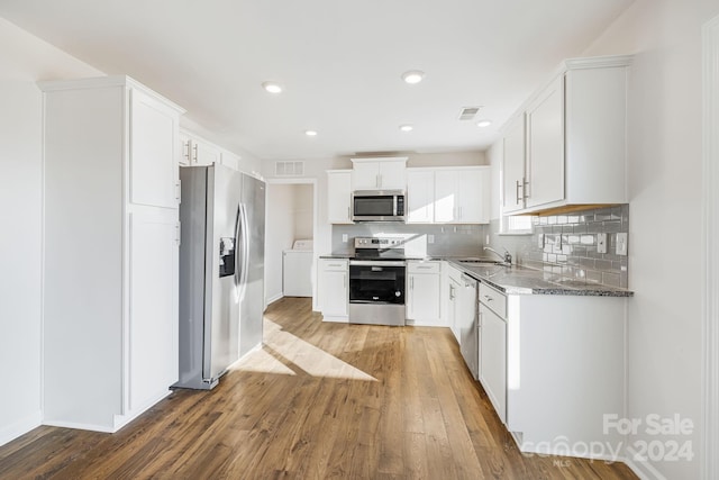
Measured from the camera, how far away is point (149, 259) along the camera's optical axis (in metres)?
2.15

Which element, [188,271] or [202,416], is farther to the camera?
[188,271]

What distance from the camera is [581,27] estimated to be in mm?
1878

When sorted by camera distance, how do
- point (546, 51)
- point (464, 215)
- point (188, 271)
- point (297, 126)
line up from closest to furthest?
point (546, 51) < point (188, 271) < point (297, 126) < point (464, 215)

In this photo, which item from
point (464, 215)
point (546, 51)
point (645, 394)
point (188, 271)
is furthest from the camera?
point (464, 215)

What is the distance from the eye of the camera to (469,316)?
2.81m

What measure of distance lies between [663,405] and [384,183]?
3.63 meters

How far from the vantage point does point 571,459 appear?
174cm

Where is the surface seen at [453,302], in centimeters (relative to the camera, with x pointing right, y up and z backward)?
(114, -77, -380)

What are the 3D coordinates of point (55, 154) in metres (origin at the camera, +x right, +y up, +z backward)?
(-1.96, 0.55, -2.01)

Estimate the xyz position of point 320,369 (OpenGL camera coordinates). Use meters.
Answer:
(-0.36, -1.20, -2.89)

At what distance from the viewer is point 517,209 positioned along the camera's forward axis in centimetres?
252

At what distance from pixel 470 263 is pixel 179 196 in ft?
10.1

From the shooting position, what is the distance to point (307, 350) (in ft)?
11.1

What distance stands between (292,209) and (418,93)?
423 cm

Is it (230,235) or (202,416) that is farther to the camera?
(230,235)

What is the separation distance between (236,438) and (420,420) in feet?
3.86

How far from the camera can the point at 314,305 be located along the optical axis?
5.03 meters

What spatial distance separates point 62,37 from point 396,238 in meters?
3.99

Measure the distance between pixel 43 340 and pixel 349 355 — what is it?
2354 millimetres

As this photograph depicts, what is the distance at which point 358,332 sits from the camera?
13.3 ft

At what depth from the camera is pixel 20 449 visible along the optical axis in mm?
1778

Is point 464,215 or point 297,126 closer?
point 297,126
